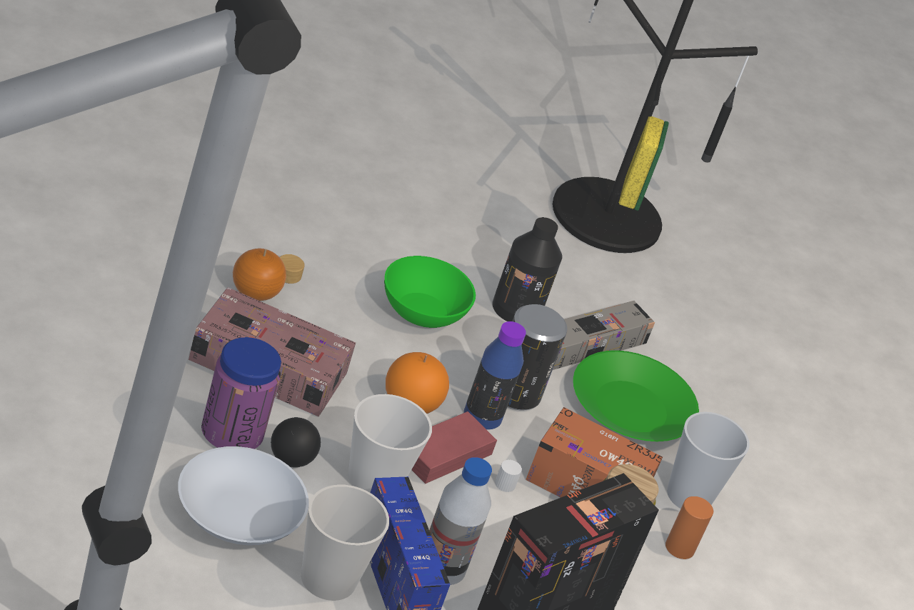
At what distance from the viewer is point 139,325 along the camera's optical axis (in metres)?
2.482

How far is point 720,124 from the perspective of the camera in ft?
9.298

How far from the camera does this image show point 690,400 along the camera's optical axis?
8.549 ft

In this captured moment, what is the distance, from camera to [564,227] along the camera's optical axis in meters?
2.851

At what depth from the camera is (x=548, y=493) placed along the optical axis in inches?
96.01

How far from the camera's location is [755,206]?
3016 millimetres

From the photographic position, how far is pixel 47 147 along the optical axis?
106.28 inches

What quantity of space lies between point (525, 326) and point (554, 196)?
18.05 inches

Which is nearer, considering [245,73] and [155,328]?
[245,73]

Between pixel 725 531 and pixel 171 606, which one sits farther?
pixel 725 531

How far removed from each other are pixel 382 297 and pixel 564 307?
0.249 m

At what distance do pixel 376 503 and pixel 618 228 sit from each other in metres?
0.787

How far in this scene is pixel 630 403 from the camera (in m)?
2.598

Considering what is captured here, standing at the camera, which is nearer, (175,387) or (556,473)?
(175,387)

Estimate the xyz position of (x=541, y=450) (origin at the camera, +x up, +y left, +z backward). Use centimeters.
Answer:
(-16.9, -9.8, -241.3)

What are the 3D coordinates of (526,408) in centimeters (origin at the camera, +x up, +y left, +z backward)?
(-12.6, -8.5, -253.5)

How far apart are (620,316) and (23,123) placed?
1.217m
